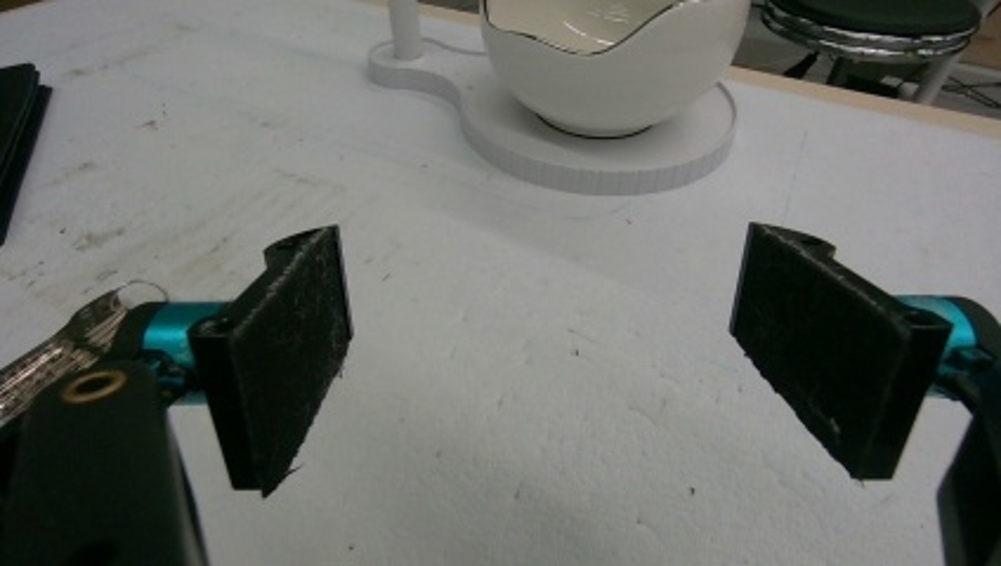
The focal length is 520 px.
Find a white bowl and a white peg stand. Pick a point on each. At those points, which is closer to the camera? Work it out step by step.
White bowl: pixel (605, 64), depth ≈ 22.8 cm
White peg stand: pixel (652, 161), depth ≈ 27.0 cm
Depths: 22.8 < 27.0
Closer to the camera: white bowl
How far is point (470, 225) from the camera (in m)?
0.254
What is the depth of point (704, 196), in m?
0.269
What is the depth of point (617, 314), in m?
0.213
